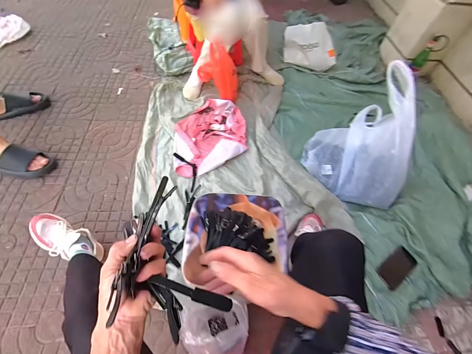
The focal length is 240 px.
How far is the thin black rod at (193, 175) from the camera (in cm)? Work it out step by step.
Opposite edges: (175, 152), (193, 191)
True size parallel to the image plane ≈ 18.6 cm
Size in pixels = sqrt((193 - 175)^2 + (191 - 152)^2) = 43 px
Distance from the camera = focal length * true size / size in pixels = 240 * 18.6 / 43 = 103.8 cm
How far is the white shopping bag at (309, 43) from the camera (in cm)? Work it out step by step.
Opposite edges: (283, 54), (336, 54)
True size parallel to the image plane ≈ 31.8 cm
Size in pixels = 336 - 283 = 53 px
Distance from the camera = focal length * true size / size in pixels = 240 * 31.8 / 53 = 144.0 cm
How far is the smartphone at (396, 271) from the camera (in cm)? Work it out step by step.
Opposite edges: (410, 254), (383, 281)
True size parallel to the image plane ≈ 14.0 cm
Size in pixels = sqrt((410 - 383)^2 + (281 - 254)^2) = 38 px
Distance from the camera = focal length * true size / size in pixels = 240 * 14.0 / 38 = 88.4 cm
